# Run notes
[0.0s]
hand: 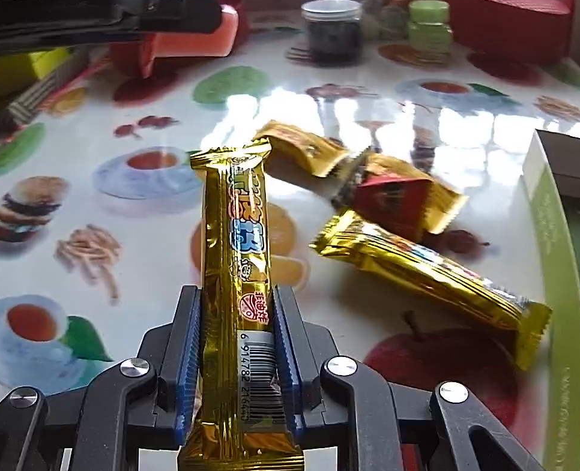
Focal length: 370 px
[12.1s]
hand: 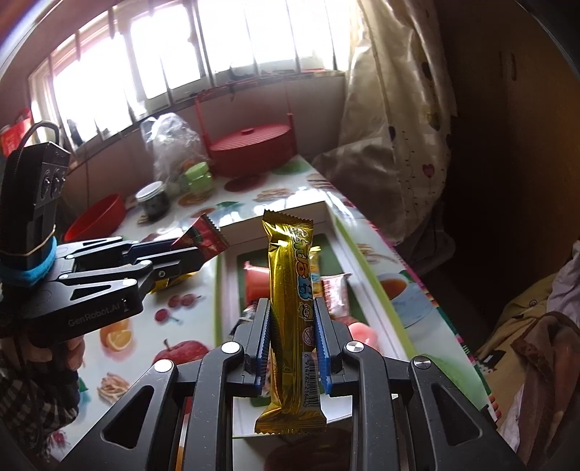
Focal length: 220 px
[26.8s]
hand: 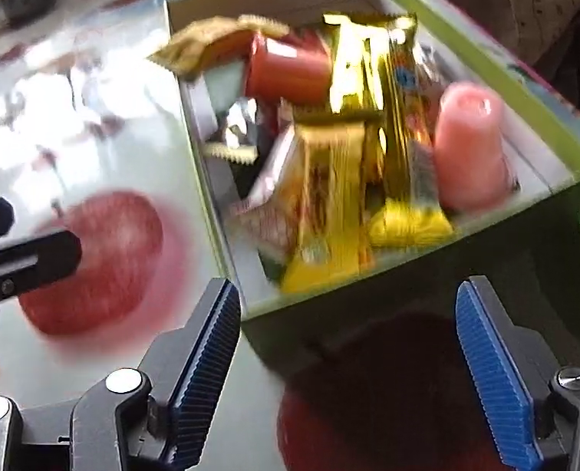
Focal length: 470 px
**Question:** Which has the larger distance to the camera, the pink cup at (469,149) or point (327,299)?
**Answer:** The pink cup at (469,149).

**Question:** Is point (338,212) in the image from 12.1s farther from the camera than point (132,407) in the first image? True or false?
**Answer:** True.

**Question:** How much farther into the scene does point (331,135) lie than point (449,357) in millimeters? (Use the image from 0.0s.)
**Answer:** 125 mm.

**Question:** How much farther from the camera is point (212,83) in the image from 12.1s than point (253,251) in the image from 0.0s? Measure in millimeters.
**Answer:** 396 mm.

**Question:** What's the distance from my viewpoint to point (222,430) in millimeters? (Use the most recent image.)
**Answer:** 155 mm.

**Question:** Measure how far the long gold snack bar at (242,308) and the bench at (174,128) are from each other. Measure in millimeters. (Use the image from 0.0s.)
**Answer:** 261 mm.

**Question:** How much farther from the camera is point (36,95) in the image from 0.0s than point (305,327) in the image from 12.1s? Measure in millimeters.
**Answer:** 308 mm.

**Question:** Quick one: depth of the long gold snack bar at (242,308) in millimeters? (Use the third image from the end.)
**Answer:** 107 mm.

